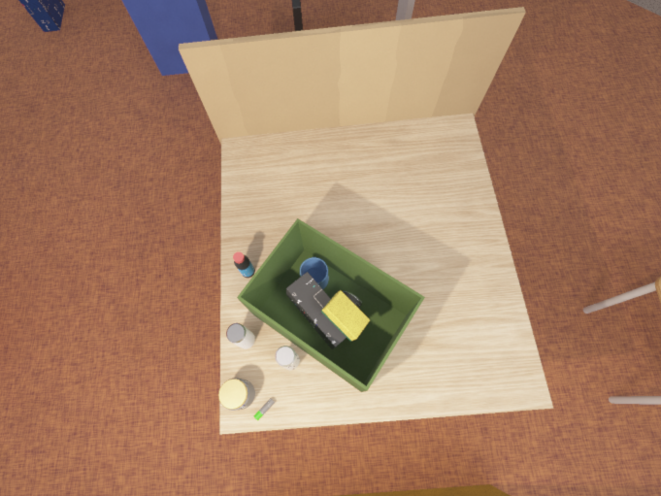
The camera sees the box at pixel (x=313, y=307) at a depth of 1021 mm.
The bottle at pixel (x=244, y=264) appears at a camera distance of 1118 mm.
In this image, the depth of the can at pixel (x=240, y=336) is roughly 1020 mm.
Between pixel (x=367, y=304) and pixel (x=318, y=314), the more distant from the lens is pixel (x=367, y=304).
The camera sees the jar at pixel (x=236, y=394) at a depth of 997 mm.
